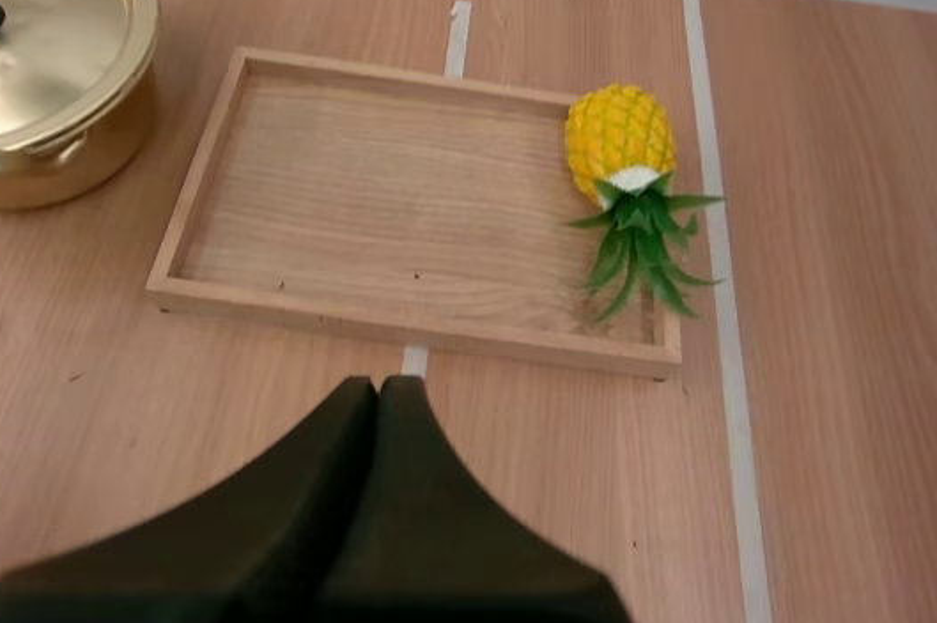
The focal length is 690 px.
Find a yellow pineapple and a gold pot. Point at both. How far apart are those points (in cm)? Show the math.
Yellow pineapple: pixel (622, 149), depth ≈ 34.5 cm
Gold pot: pixel (15, 36), depth ≈ 32.8 cm
Offset in the image plane ≈ 30.1 cm
Depth offset = 34.5 − 32.8 = 1.7 cm
Total distance = √(offset in the image plane² + depth offset²) = √(30.1² + 1.7²) = 30.1 cm
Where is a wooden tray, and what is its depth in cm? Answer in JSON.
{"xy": [365, 206], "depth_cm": 37.8}
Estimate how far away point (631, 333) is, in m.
0.35
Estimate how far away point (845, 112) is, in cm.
45.6
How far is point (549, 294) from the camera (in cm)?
36.1
